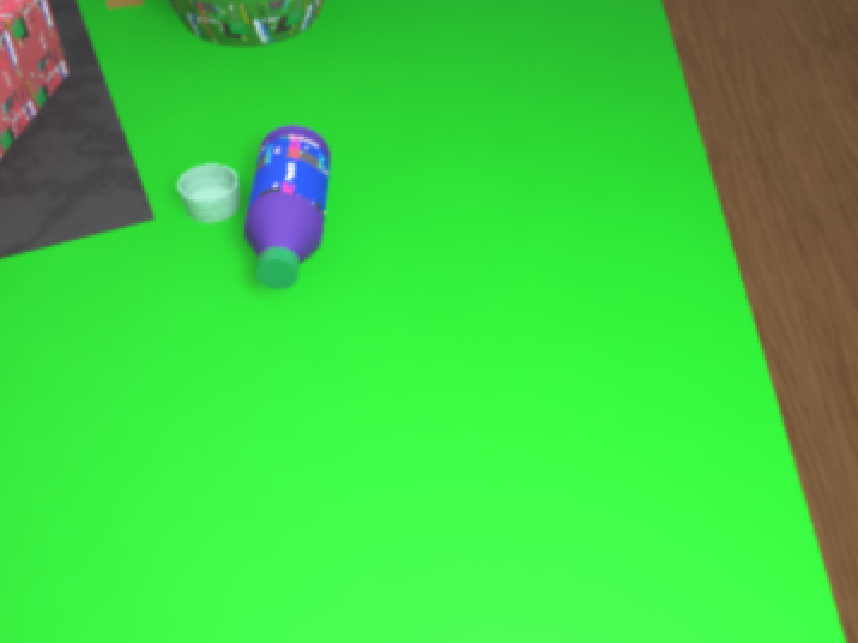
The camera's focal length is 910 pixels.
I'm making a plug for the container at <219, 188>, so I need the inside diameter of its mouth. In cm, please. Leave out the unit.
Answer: 5
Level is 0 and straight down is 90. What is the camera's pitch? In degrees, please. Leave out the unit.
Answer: 47
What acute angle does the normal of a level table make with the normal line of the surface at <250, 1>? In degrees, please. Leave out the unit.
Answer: 76
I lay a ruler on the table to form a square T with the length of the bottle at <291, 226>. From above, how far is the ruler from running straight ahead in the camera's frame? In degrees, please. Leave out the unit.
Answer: 89
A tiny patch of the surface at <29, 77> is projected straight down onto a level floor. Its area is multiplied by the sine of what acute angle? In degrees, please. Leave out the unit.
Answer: 0
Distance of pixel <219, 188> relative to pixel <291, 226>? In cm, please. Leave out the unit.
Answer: 14
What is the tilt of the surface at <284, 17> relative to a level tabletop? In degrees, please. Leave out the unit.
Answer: 71
